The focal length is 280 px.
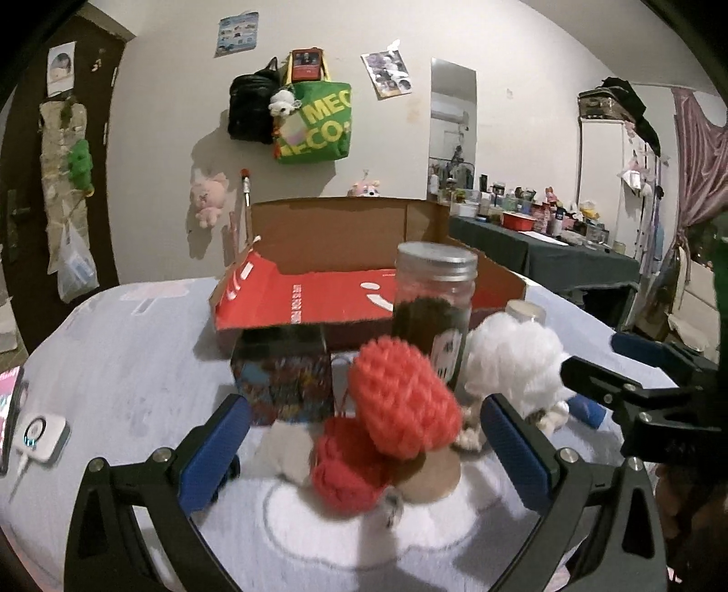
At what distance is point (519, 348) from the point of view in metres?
0.16

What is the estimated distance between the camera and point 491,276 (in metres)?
0.37

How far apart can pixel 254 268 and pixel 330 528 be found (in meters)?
0.38

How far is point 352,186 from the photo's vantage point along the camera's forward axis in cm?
125.8

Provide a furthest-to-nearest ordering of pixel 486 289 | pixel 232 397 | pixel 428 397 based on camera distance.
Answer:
pixel 486 289 > pixel 428 397 > pixel 232 397

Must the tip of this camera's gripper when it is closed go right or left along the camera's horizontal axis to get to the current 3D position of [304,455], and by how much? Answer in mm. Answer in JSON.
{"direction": "left", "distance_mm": 40}

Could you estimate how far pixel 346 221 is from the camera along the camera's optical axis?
478mm

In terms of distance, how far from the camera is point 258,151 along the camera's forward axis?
1072 mm

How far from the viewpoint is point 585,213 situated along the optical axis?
1.31 m

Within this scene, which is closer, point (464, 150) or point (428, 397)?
point (428, 397)

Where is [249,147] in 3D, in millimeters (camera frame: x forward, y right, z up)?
(1051, -540, 788)

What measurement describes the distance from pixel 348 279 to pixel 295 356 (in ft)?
1.03

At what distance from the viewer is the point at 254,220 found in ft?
1.45

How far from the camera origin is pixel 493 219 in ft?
4.04

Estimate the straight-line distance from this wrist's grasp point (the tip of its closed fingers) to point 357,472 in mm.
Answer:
50

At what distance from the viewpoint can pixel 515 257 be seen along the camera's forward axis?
897 millimetres

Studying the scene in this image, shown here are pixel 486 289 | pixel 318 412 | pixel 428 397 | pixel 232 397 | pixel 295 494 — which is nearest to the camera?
pixel 232 397

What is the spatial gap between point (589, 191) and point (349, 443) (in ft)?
7.50

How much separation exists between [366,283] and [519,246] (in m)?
0.71

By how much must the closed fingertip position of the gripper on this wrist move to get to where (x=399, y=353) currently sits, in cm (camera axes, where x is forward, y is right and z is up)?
(2.0, 1.9, 1.4)

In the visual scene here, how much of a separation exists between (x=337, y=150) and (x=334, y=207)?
0.75m

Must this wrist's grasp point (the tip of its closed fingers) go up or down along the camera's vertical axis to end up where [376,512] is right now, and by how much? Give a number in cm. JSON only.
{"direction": "down", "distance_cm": 8.2}

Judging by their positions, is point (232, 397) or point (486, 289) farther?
point (486, 289)

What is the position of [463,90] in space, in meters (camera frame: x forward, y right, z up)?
(1.098, 0.548, 1.245)

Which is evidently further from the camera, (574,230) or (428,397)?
(574,230)

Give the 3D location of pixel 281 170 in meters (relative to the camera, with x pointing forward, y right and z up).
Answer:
(1.144, -0.391, 0.683)

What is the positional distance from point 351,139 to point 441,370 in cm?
130.9
